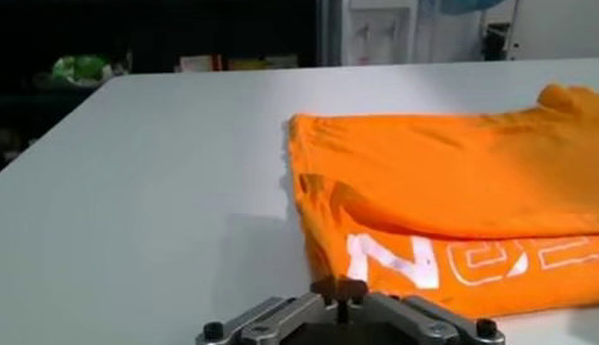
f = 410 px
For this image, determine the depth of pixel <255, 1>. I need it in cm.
Estimated at 181.8 centimeters.
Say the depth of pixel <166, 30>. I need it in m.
Close to 1.861 meters.
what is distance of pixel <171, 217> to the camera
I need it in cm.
It's 33.7 centimeters away.
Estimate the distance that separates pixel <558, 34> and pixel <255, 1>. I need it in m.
That's roughly 1.529 meters.
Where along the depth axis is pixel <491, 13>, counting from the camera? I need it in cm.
Looks like 193.5 centimeters.
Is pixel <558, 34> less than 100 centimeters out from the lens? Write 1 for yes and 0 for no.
0
